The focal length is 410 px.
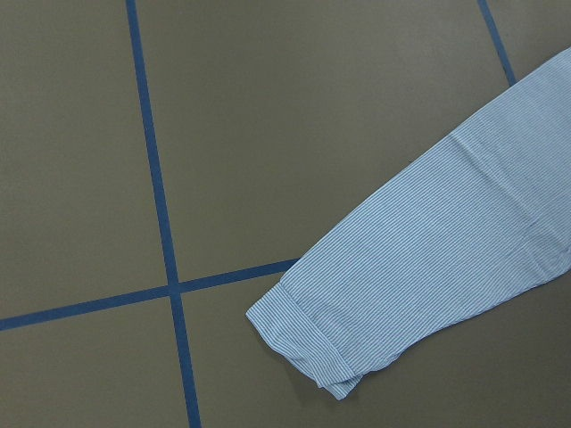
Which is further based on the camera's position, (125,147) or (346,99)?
(346,99)

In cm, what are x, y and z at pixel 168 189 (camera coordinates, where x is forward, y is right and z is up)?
(40.6, -11.5, 2.6)

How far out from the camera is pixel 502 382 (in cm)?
38.4

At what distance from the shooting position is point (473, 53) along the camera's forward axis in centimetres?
46.9

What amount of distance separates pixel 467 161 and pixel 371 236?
13.4 centimetres

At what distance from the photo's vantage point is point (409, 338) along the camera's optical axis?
383 mm

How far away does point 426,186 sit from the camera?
1.388 ft

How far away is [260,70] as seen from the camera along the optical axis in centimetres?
44.4

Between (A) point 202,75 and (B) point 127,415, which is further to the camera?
(A) point 202,75

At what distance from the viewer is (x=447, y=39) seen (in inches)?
18.53

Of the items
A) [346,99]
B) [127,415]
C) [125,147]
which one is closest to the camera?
[127,415]

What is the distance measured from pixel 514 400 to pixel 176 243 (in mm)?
346

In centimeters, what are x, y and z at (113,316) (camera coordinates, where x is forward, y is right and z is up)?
(37.4, -15.5, -9.1)

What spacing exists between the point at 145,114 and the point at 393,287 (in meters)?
0.300

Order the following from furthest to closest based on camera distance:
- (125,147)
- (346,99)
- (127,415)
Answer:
(346,99)
(125,147)
(127,415)

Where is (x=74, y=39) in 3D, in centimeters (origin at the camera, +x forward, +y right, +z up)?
(43.8, -22.4, 18.7)

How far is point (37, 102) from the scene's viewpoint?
418mm

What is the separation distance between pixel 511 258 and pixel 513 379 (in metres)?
0.114

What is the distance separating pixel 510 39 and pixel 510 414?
402 mm

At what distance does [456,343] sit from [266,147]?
0.264 meters

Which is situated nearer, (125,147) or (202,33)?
(125,147)

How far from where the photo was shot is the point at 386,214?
41.2 centimetres

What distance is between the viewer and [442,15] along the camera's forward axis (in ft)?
1.569
